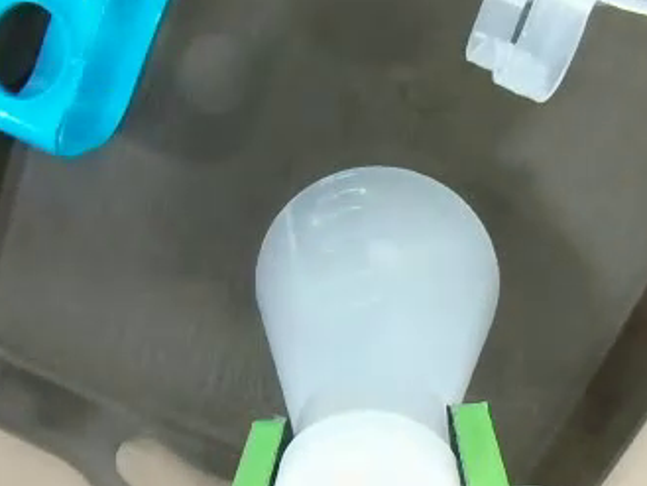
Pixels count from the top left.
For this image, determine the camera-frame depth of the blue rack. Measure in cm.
19.3 cm

